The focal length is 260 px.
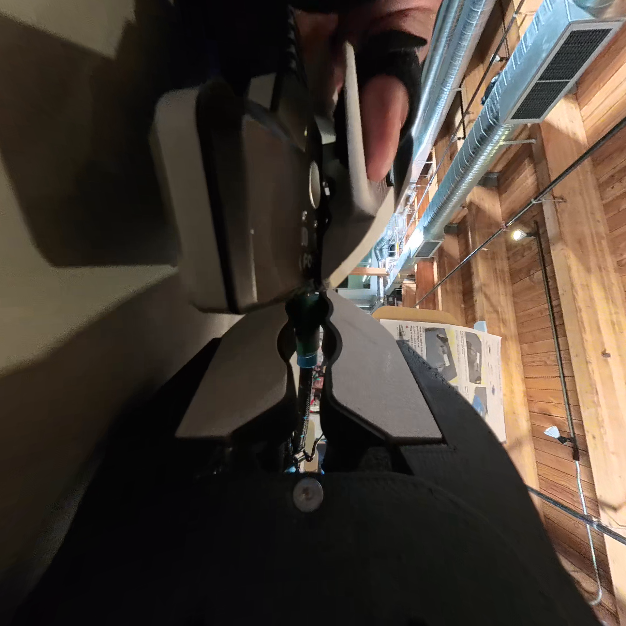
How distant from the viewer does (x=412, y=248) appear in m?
4.870

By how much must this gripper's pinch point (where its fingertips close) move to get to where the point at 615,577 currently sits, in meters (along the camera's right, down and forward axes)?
(1.980, 1.740, 1.572)

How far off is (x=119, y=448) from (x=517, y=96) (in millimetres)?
3144

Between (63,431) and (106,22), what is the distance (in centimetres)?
10.0

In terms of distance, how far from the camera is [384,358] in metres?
0.087

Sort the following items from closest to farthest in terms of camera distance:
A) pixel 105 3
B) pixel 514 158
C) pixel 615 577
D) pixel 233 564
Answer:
pixel 233 564
pixel 105 3
pixel 615 577
pixel 514 158

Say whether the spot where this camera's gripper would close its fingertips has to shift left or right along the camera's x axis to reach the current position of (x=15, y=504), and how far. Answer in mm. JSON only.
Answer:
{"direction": "left", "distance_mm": 56}

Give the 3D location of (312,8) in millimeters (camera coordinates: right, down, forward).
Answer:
(0, -92, 80)

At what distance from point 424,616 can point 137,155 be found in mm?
120

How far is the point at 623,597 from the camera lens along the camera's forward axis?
1660 mm

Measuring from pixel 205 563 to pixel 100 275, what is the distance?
0.218 feet

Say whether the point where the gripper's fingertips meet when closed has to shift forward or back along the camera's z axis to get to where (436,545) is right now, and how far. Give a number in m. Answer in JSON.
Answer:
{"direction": "back", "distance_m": 0.101}

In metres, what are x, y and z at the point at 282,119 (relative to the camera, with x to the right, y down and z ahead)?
(-0.008, -0.051, 0.069)

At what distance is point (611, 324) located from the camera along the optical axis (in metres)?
2.007

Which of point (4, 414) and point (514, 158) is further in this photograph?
point (514, 158)

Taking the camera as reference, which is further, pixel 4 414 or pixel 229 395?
pixel 229 395

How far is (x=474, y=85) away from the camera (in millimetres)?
4049

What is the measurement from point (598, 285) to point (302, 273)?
9.965 ft

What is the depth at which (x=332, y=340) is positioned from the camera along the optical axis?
9.9cm

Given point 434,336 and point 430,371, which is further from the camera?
point 434,336

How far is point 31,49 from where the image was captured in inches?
1.98

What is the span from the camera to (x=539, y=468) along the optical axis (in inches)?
111.67

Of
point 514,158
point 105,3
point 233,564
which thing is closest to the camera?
point 233,564

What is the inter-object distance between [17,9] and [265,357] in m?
0.089

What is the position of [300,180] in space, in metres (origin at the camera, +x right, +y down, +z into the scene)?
(-0.004, -0.037, 0.073)

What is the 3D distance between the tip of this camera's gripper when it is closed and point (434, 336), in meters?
0.560

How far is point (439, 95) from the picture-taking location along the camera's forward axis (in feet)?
14.679
